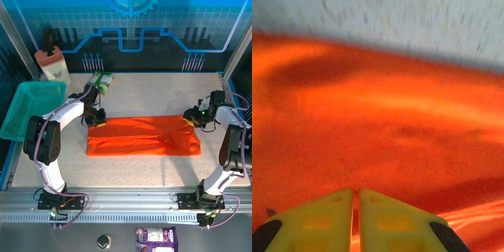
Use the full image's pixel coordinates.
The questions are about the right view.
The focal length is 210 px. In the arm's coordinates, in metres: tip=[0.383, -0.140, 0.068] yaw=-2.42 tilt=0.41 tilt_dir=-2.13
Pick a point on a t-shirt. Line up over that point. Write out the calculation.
T-shirt: pixel (357, 118)
Spot straight below the gripper: (324, 147)
Error right in the picture: about 0.024 m
Error up in the picture: about 0.018 m
Picture right, in the arm's axes = (cos(yaw), sin(yaw)) = (cos(-2.42), sin(-2.42)) = (-0.751, -0.661)
Picture up, in the arm's axes = (-sin(yaw), cos(yaw)) = (0.661, -0.751)
Move = error right * picture right + error up * picture up = 0.024 * (-0.751, -0.661) + 0.018 * (0.661, -0.751) = (-0.006, -0.029) m
Goal = tip + move = (0.383, -0.140) + (-0.006, -0.029) = (0.377, -0.169) m
Length of the move = sqrt((-0.006)^2 + (-0.029)^2) = 0.030 m
Lined up to begin with (within 0.02 m)? 0.030 >= 0.02, so no
